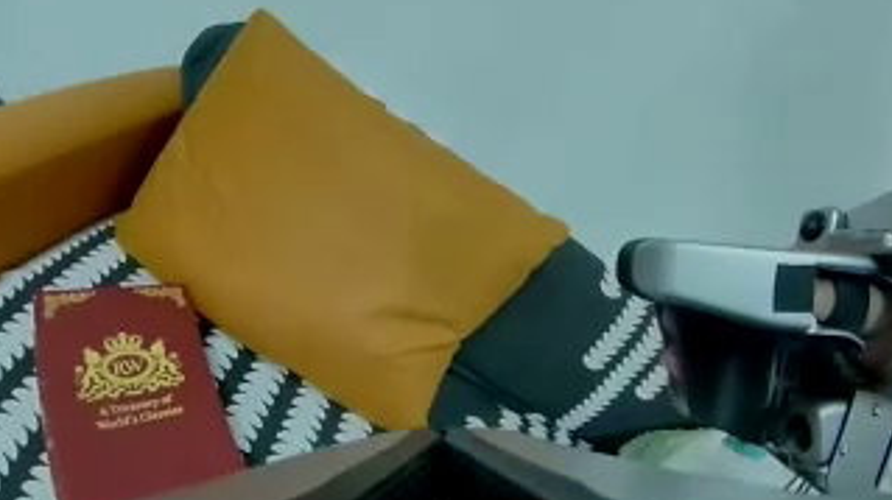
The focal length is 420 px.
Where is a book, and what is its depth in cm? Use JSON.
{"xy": [130, 400], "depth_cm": 32.5}
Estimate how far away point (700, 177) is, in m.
0.543
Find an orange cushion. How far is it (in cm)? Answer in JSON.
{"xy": [314, 222], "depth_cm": 47.5}
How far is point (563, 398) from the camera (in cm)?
57.1
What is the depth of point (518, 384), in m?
0.569
